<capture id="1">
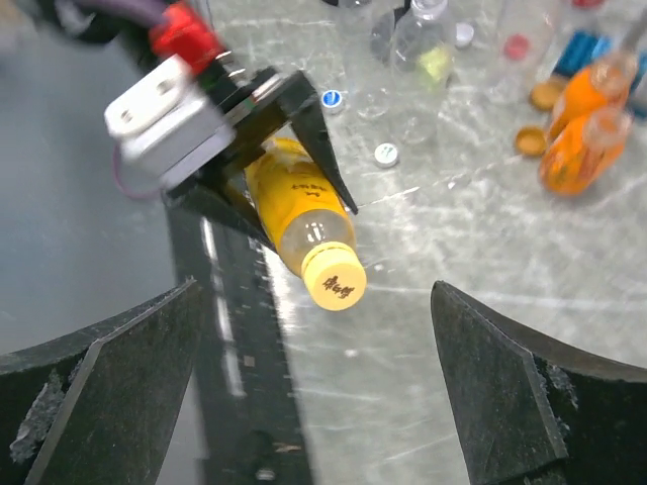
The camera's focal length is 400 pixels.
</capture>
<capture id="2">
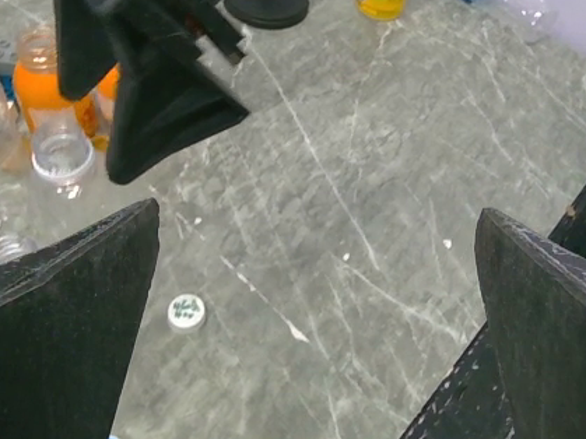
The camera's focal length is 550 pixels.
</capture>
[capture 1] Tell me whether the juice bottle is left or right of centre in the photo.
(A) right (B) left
A
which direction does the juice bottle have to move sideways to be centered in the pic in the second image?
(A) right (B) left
A
